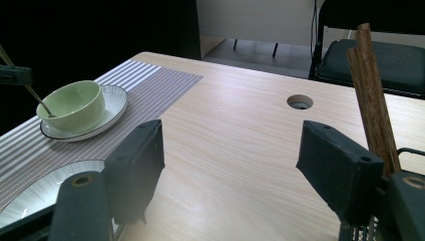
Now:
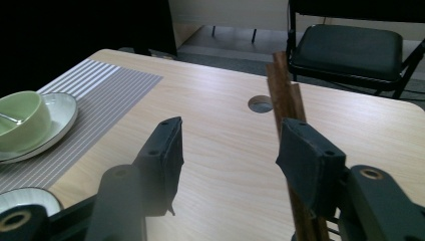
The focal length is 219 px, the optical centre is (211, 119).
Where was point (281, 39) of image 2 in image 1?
[301, 55]
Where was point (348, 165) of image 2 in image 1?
hidden
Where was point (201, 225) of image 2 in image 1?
[252, 202]
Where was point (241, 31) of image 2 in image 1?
[261, 46]
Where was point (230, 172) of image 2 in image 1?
[275, 158]
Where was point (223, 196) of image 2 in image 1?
[270, 178]
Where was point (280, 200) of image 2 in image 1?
hidden
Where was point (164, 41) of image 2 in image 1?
[190, 52]
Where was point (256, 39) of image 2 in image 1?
[277, 54]
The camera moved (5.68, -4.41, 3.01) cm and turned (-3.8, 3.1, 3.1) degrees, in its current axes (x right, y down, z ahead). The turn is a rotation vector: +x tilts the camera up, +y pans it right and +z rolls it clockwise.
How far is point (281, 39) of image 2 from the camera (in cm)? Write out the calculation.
In image 1: (301, 55)
Lens distortion: small
With the camera's turn undone = (301, 55) rotated by (3.8, -3.1, -3.1) degrees = (285, 36)
Parallax in x = 285 - 281 = 4 px, too small to triangulate
Estimated depth ≈ 184.6 cm
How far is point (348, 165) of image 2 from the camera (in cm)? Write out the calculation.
In image 1: hidden, so can't triangulate
Estimated depth ≈ 30.1 cm
